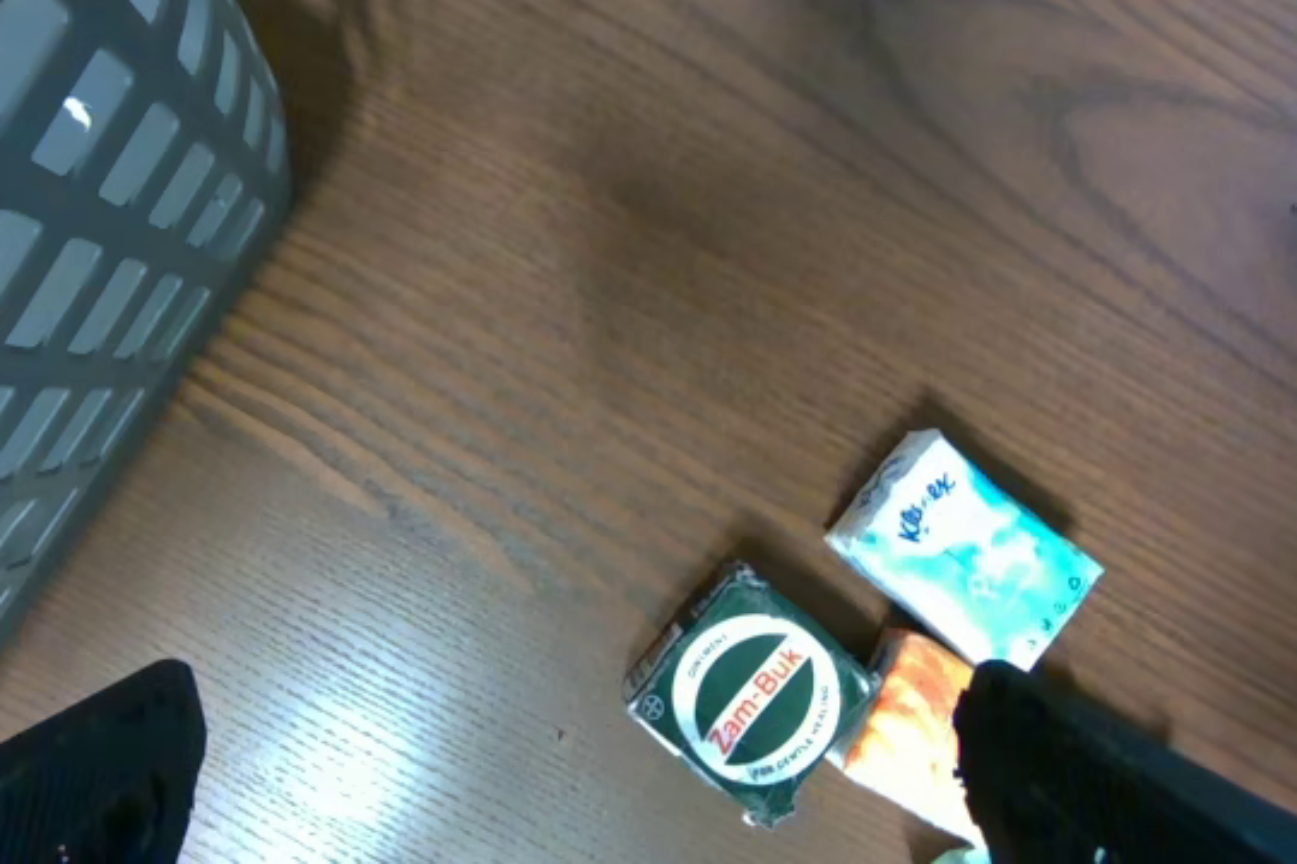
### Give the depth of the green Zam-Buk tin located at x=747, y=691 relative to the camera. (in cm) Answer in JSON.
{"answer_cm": 26.0}

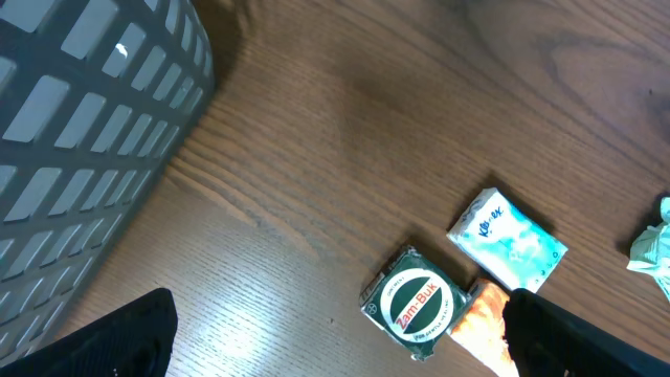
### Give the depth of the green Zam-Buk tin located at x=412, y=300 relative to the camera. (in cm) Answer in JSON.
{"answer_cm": 26.1}

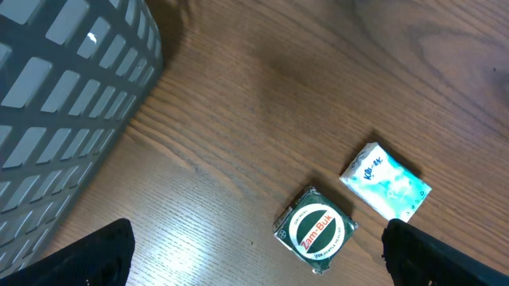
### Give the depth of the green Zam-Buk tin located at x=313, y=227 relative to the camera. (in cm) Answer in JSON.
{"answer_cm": 26.0}

